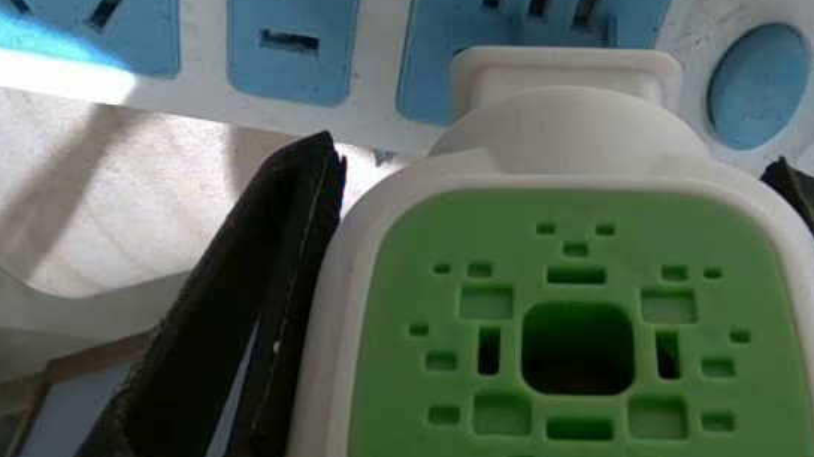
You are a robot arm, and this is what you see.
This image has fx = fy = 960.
The real width of the round blue button @ (760, 87) is roughly 15 millimeters.
The round blue button @ (760, 87) has a depth from the camera of 150 millimeters.
